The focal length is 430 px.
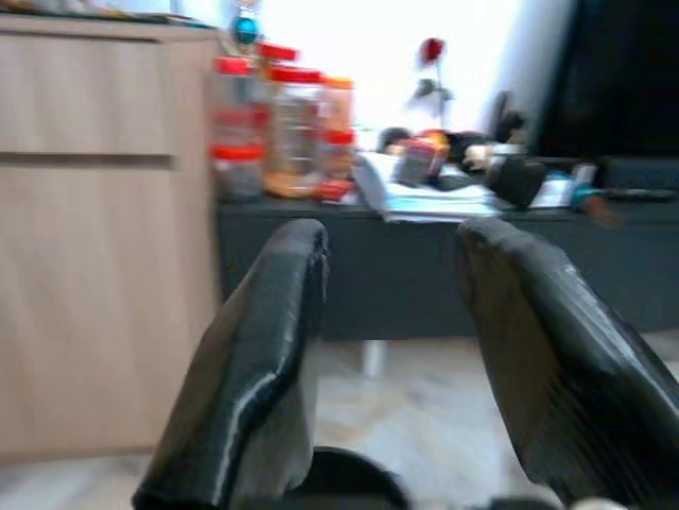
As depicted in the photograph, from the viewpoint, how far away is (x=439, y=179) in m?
0.916

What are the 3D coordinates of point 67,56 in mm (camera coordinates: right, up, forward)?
(-352, 248, 551)

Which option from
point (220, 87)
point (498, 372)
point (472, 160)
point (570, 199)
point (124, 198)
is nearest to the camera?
point (498, 372)

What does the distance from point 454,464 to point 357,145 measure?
0.809 m

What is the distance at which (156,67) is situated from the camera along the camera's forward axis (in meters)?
0.569

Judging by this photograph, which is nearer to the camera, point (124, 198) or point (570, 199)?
point (124, 198)

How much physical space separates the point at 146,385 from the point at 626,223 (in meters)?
1.088

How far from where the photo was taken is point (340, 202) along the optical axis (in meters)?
0.928

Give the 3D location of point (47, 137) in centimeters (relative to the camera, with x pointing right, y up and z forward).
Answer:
(-40.8, 15.5, 59.3)

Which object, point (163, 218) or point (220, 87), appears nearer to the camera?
point (163, 218)

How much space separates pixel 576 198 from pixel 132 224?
91.6 centimetres

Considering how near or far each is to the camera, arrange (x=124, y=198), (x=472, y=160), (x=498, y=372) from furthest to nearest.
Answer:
(x=472, y=160) > (x=124, y=198) > (x=498, y=372)

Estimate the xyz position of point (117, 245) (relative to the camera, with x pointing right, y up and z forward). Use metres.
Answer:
(-0.357, 0.006, 0.682)

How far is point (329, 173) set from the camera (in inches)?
40.74

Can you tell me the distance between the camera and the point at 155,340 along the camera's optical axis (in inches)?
30.79

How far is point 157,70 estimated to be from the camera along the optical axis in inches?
22.48

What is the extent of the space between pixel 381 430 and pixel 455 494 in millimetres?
219

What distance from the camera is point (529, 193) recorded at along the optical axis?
3.091 ft

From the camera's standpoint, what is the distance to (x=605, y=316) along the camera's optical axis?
0.062 m

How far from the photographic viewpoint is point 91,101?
1.898ft

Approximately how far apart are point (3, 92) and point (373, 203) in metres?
0.641

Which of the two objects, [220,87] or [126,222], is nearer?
[126,222]

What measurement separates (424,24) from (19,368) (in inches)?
46.80
